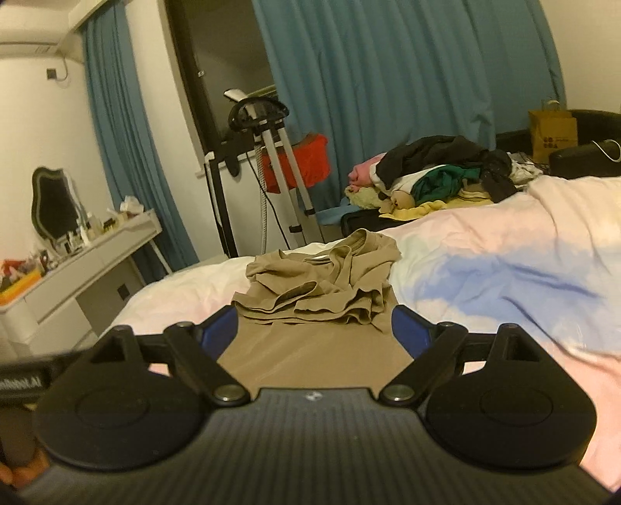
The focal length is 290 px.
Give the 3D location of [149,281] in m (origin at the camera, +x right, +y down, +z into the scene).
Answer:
(-1.180, 0.311, 1.786)

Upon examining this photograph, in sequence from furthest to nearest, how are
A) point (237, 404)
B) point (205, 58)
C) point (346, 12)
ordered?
point (205, 58) > point (346, 12) > point (237, 404)

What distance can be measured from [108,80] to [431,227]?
2.123m

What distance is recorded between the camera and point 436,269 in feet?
1.348

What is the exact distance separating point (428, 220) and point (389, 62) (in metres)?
1.133

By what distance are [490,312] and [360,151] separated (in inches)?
50.31

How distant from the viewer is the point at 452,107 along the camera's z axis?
1.286 m

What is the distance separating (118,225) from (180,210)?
1.515 ft

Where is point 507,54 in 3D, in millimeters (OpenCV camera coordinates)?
(1107, -1053, 1107)

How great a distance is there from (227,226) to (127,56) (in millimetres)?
1483

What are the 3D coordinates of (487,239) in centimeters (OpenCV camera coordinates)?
(29.9, 0.3, 43.4)

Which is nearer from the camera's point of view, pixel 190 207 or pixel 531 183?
pixel 531 183

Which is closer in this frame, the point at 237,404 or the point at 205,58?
the point at 237,404

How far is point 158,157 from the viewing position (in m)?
1.640

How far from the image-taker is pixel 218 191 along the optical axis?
3.720ft

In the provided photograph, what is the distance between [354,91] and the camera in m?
1.349

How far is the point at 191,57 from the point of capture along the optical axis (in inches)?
59.76

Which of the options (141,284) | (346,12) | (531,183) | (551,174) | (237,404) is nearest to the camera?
(237,404)

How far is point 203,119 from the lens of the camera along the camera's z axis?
1674mm

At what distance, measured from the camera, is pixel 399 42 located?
120.8 centimetres

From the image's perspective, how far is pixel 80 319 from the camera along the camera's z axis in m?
0.903

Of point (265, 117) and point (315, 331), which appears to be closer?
point (315, 331)

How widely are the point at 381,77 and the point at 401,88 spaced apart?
4.84 inches
